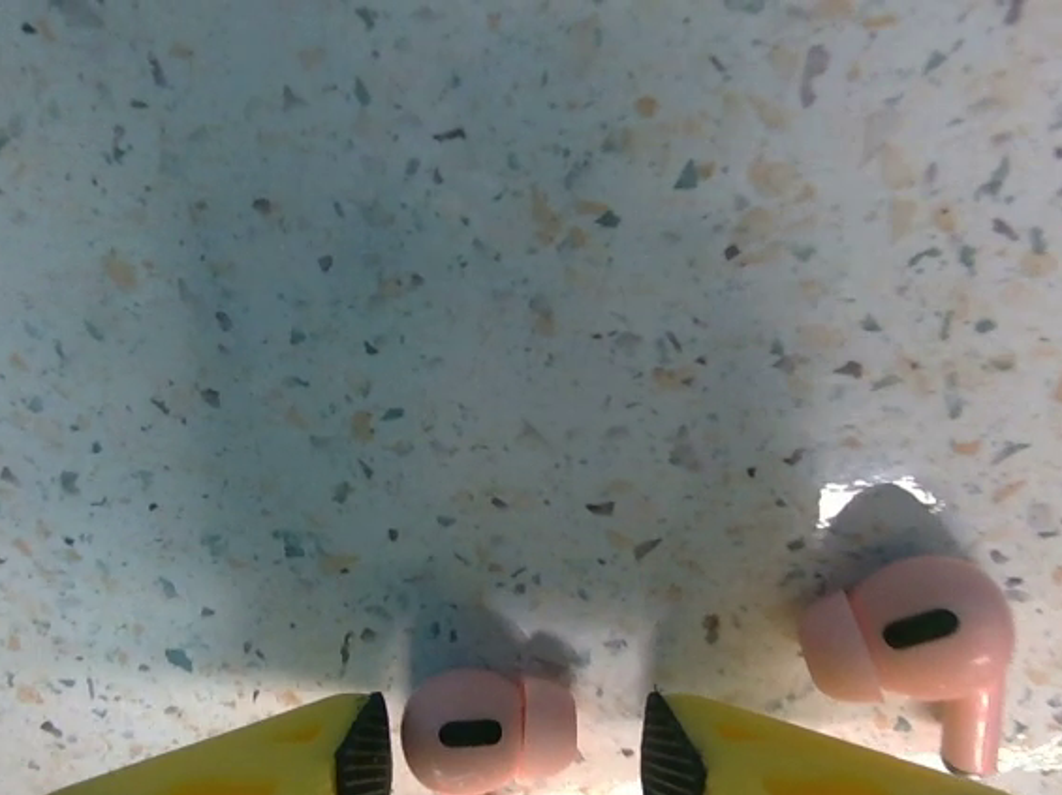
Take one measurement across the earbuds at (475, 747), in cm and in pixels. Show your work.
Physical span ≈ 1.9 cm
Endpoints: (437, 794), (534, 677)
Span in the image = √((534 − 437)² + (794 − 677)²) = 152 px
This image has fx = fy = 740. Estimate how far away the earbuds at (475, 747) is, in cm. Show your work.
Depth = focal length × physical span ÷ span in the image = 740 × 1.9 ÷ 152 = 9.2 cm
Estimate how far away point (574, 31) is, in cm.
6.8
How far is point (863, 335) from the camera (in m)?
0.076
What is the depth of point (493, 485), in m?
0.087
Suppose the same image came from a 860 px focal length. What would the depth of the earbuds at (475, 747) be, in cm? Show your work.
Depth = focal length × physical span ÷ span in the image = 860 × 1.9 ÷ 152 = 10.8 cm
